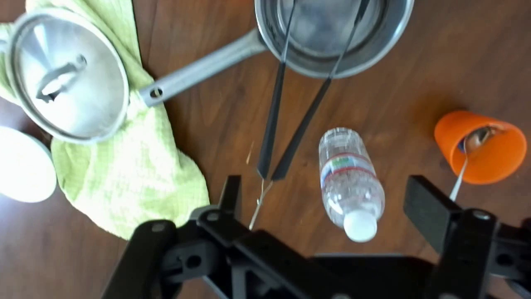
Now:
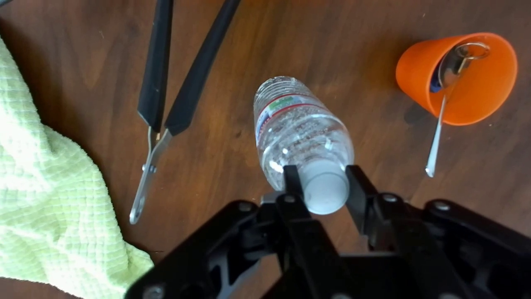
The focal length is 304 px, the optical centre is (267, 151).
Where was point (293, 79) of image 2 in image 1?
[350, 132]
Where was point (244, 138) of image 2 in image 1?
[308, 167]
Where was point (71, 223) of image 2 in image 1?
[182, 212]
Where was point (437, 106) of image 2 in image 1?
[460, 166]
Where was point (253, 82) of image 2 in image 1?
[320, 129]
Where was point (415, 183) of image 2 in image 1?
hidden
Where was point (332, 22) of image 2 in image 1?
[386, 91]
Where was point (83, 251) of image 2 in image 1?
hidden
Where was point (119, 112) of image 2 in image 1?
[223, 142]
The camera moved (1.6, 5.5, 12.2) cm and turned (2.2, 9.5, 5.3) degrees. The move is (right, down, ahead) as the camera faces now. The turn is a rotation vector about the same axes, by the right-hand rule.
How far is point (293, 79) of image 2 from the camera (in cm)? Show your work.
In image 1: (350, 132)
Lens distortion: small
Corrected for the turn = (350, 132) rotated by (-2.2, -9.5, -5.3) degrees = (296, 139)
Disparity in y = 139 - 79 = 60 px
Pixels from centre = 139 - 151 = -12 px
Depth = (focal length × move down - pixels from centre × move ahead) / disparity = (304 × 5.5 - (-12) × 12.2) / 60 = (1672 - (-146.4)) / 60 = 1818.4 / 60 = 30.3 cm
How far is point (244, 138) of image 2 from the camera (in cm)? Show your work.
In image 1: (308, 167)
Lens distortion: small
Corrected for the turn = (308, 167) rotated by (-2.2, -9.5, -5.3) degrees = (259, 177)
Disparity in y = 177 - 138 = 39 px
Pixels from centre = 177 - 151 = 26 px
Depth = (focal length × move down - pixels from centre × move ahead) / disparity = (304 × 5.5 - 26 × 12.2) / 39 = (1672 - 317.2) / 39 = 1354.8 / 39 = 34.7 cm
